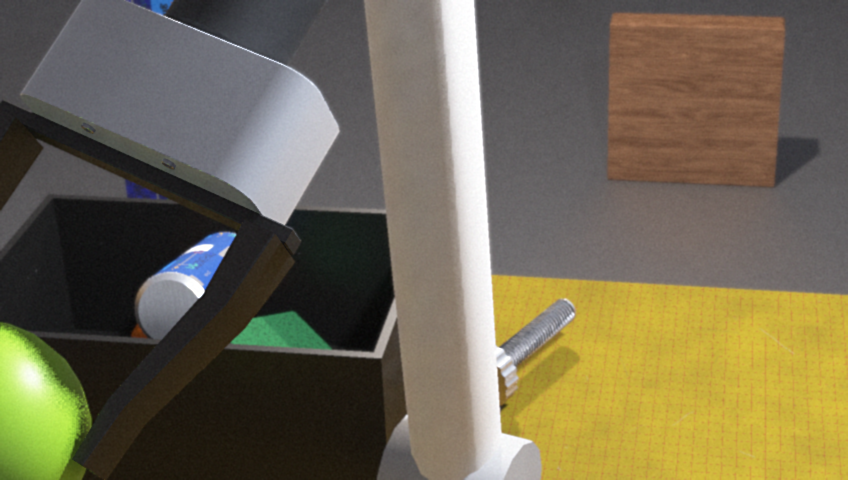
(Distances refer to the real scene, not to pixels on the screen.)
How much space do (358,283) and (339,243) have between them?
3.6 centimetres

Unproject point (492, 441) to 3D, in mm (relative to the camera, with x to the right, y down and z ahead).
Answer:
(38, 111, 887)

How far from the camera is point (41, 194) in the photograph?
3.521m

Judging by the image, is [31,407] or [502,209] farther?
[502,209]

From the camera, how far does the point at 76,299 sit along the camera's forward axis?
49.63 inches

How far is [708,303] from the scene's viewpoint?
127.8 centimetres

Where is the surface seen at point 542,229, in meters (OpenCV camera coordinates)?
(0.242, -0.021, 3.285)

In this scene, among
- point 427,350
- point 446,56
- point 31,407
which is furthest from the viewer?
point 427,350

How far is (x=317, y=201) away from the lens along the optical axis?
343.8cm

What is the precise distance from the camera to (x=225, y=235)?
46.12 inches

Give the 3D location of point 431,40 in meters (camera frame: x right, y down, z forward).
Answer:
(0.003, -0.093, 0.746)

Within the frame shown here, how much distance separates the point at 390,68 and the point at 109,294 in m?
0.558

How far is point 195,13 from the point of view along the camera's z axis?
0.554m

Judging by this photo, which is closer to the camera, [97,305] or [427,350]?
[427,350]

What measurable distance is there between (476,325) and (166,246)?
17.50 inches

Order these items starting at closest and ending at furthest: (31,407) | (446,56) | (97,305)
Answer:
(31,407), (446,56), (97,305)

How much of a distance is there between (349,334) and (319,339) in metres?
0.053

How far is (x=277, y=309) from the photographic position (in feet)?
4.042

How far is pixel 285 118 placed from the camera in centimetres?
53.4

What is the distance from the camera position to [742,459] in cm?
109.4

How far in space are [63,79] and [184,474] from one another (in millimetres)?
565

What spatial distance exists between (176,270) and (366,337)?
0.210 metres

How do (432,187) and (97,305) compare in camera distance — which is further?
(97,305)
